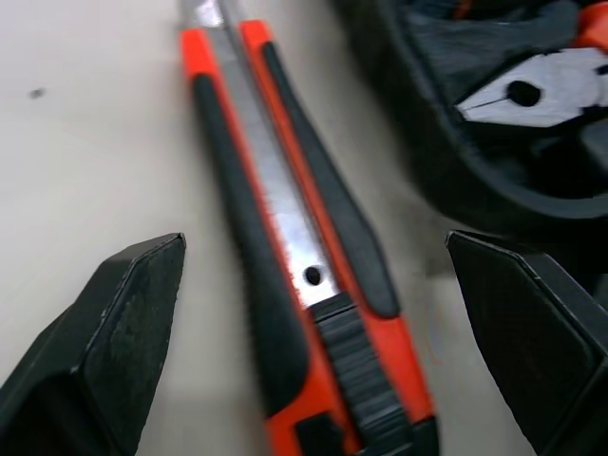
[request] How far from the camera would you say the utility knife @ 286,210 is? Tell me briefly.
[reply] From the lens, the utility knife @ 286,210 is about 10.1 cm away.
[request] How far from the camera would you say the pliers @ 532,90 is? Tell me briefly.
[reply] From the lens, the pliers @ 532,90 is about 10.5 cm away.
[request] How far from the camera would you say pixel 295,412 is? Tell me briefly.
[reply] From the lens, pixel 295,412 is about 8.2 cm away.
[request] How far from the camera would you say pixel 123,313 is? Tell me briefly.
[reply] From the lens, pixel 123,313 is about 6.4 cm away.
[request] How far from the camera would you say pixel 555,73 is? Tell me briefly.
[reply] From the lens, pixel 555,73 is about 10.7 cm away.
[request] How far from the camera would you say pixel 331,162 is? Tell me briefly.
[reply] From the lens, pixel 331,162 is about 10.6 cm away.
